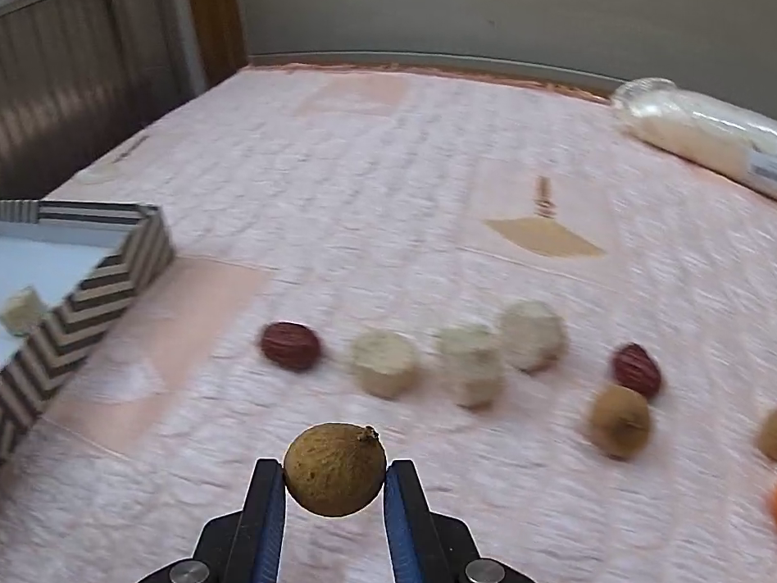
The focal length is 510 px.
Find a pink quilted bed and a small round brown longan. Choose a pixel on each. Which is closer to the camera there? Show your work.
Pink quilted bed: at (403, 193), depth ≈ 32.7 cm
Small round brown longan: at (335, 470), depth ≈ 11.4 cm
Compare the depths: 11.4 < 32.7
Closer: small round brown longan
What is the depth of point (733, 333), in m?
0.208
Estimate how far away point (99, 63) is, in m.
0.557
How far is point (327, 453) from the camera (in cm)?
11.6
